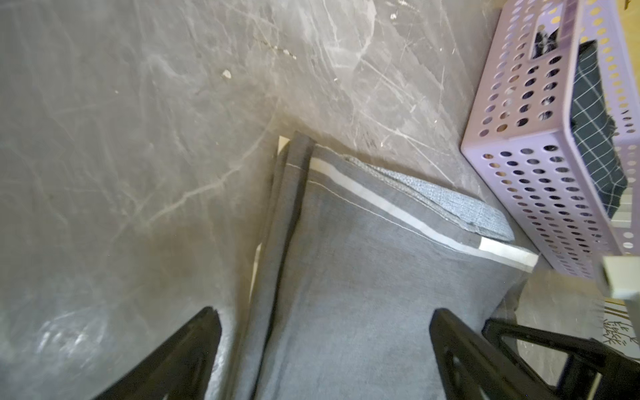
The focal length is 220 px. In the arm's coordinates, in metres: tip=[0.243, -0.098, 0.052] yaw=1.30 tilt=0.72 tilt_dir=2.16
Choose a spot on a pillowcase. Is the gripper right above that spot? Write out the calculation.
Pillowcase: at (346, 294)
Spot straight below the gripper: (290, 292)
Gap right in the picture ≈ 0.037 m
Gap up in the picture ≈ -0.007 m
Picture right, in the arm's axes = (cos(yaw), sin(yaw)) = (cos(1.30), sin(1.30)) = (0.267, 0.964)
Picture up, in the arm's axes = (-sin(yaw), cos(yaw)) = (-0.964, 0.267)
Move = gap right × picture right + gap up × picture up = 0.037 × (0.267, 0.964) + (-0.007) × (-0.964, 0.267) = (0.017, 0.034) m
Target = tip + move = (0.243, -0.098) + (0.017, 0.034) = (0.260, -0.064) m
Length of the move = √(0.017² + 0.034²) = 0.038 m
Lined up (within 0.02 m)? 0.038 ≥ 0.02, so no
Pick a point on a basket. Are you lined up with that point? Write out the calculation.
Basket: at (526, 166)
Spot straight below the gripper: (290, 292)
Gap right in the picture ≈ 0.215 m
Gap up in the picture ≈ 0.079 m
Picture right, in the arm's axes = (cos(yaw), sin(yaw)) = (cos(1.30), sin(1.30)) = (0.267, 0.964)
Picture up, in the arm's axes = (-sin(yaw), cos(yaw)) = (-0.964, 0.267)
Move = gap right × picture right + gap up × picture up = 0.215 × (0.267, 0.964) + 0.079 × (-0.964, 0.267) = (-0.019, 0.228) m
Target = tip + move = (0.243, -0.098) + (-0.019, 0.228) = (0.224, 0.130) m
Length of the move = √((-0.019)² + 0.228²) = 0.229 m
Lined up (within 0.02 m)? 0.229 ≥ 0.02, so no
